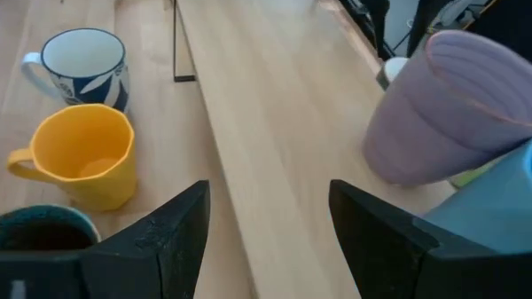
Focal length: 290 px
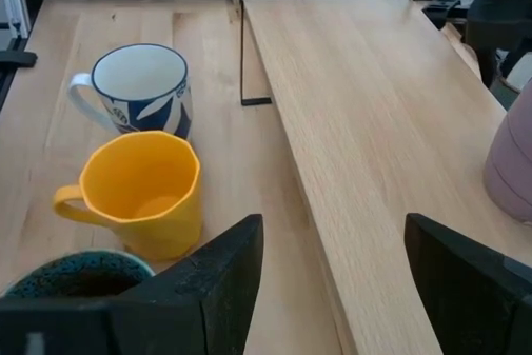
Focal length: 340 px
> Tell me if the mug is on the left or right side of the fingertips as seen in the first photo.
Left.
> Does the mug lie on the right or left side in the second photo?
Left.
